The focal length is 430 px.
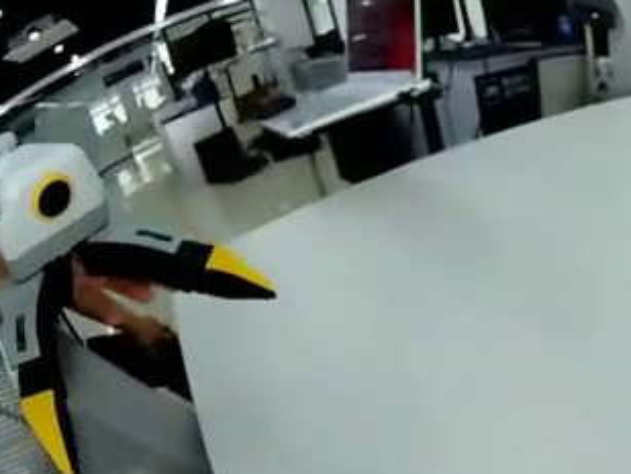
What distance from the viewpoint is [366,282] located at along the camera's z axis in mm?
420

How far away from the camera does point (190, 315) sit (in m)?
0.472

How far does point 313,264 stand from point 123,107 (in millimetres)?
5577

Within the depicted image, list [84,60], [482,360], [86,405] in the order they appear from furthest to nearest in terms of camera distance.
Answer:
[84,60] > [482,360] > [86,405]

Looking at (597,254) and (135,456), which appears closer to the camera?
(135,456)

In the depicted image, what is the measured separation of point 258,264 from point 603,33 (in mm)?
2484

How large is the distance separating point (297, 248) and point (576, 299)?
32.9cm

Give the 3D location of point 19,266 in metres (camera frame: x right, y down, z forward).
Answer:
(-0.174, 0.009, 0.210)

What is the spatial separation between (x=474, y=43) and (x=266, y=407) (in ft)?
8.664

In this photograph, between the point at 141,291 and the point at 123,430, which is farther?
the point at 141,291

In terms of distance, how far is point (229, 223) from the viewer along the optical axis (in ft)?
9.673

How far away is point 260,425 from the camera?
296 millimetres

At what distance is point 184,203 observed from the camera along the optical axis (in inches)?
143.87

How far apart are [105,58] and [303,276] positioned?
19.035 ft

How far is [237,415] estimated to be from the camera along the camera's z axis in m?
0.311

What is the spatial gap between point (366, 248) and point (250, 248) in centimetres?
17.5

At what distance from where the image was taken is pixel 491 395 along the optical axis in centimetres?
25.5

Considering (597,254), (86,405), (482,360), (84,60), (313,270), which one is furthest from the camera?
(84,60)

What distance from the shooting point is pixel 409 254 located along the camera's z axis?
44.2 centimetres

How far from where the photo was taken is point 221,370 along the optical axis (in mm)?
366

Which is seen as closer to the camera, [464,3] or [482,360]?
[482,360]

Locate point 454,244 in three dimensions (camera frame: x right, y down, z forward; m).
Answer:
(0.144, 0.006, 0.435)

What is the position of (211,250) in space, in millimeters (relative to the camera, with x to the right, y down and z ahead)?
(-67, 7, 275)
